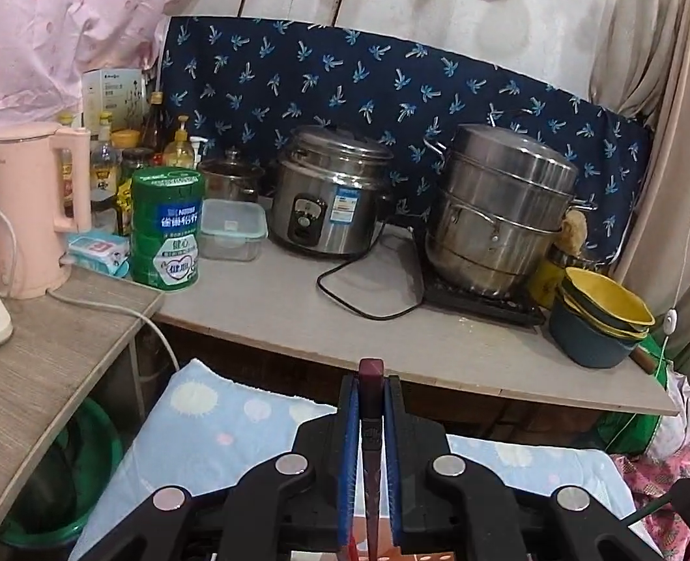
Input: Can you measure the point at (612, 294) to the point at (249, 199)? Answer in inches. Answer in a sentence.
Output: The straight-line distance between the point at (612, 294) and the point at (249, 199) is 35.6 inches.
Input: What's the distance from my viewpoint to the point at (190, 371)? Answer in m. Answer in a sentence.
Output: From the lens, the point at (190, 371) is about 0.514 metres away.
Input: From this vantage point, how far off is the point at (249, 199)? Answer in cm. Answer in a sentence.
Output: From the viewpoint of this photo, the point at (249, 199) is 96.4 centimetres away.
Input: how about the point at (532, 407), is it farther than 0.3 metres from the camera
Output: Yes.
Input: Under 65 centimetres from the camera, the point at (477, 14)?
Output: No.
